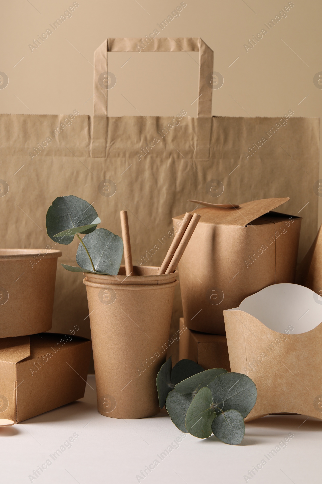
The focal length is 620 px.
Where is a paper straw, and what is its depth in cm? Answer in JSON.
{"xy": [126, 242], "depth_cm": 53.5}
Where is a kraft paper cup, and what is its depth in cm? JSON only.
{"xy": [129, 344], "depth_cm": 48.9}
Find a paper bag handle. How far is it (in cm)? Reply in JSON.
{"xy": [155, 47], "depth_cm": 58.4}
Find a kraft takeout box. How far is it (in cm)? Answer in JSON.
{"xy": [235, 259], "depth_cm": 52.2}
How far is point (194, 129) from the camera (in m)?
0.602
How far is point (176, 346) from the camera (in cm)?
60.7
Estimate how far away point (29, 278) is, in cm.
51.6
